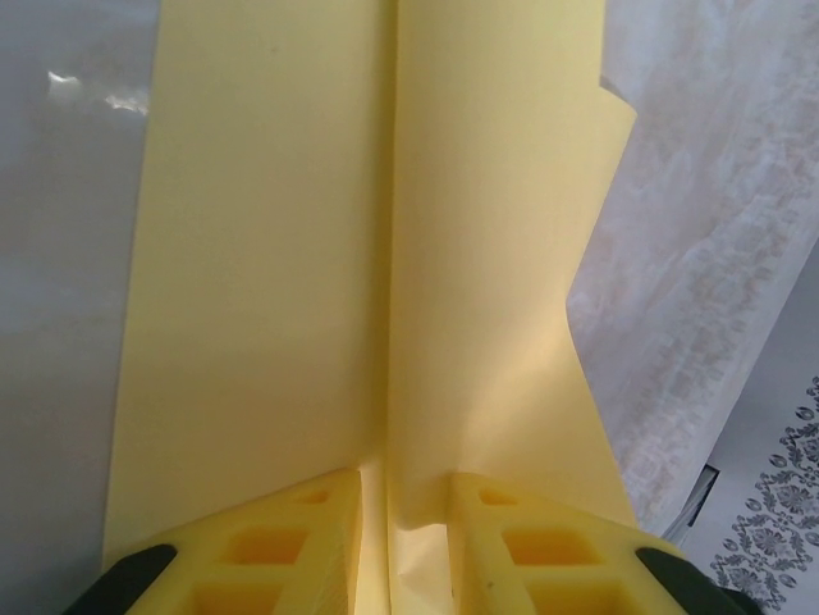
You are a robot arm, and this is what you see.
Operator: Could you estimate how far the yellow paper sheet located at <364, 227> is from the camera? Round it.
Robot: 7 cm
